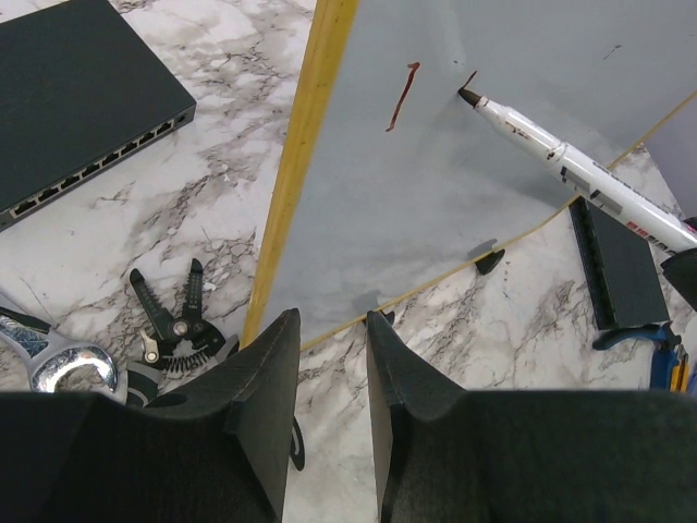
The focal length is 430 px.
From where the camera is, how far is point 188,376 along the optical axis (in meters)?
0.286

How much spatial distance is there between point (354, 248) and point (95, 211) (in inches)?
7.70

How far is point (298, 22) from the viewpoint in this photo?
1.305ft

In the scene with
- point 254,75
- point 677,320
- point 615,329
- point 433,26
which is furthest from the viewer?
point 677,320

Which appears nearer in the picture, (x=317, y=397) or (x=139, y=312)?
(x=139, y=312)

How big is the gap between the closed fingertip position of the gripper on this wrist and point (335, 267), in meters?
0.061

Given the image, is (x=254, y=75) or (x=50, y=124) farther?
(x=254, y=75)

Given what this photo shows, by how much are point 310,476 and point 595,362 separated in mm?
341

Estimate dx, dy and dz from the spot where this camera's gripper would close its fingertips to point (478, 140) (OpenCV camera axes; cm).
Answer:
(5.7, -6.9, 1.9)

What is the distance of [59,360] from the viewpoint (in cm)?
25.0

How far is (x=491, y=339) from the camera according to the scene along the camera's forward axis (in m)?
0.409

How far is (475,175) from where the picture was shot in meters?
0.205

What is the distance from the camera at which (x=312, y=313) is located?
0.822ft

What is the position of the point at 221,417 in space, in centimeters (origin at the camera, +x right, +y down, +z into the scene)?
(-1.9, 2.2, 6.1)

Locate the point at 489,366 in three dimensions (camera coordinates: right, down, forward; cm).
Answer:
(12.9, 9.4, 40.0)

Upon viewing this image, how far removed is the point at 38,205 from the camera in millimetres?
265

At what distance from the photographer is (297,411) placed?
0.312 m

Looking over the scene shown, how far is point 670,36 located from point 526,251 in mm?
291

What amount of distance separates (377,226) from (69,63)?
0.800 ft

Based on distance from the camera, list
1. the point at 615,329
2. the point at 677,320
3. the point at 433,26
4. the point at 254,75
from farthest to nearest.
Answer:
the point at 677,320, the point at 615,329, the point at 254,75, the point at 433,26

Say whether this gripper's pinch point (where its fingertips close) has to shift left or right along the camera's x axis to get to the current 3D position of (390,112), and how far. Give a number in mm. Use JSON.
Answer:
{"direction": "right", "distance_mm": 17}

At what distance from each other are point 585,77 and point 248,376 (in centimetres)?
17.4

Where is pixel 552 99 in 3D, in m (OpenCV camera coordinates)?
(0.082, -0.068, 0.173)

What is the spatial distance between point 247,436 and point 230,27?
1.260 ft

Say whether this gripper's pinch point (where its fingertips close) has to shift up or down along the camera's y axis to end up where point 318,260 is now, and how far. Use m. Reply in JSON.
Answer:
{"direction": "up", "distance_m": 0.021}

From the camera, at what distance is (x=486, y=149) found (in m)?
0.182

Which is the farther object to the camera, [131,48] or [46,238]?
[131,48]
